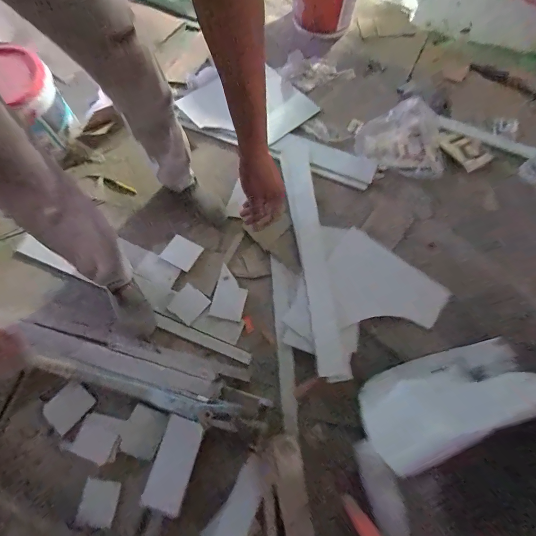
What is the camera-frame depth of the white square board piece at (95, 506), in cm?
80.6
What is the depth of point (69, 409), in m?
0.893
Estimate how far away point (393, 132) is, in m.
1.024
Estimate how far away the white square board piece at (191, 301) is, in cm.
97.4
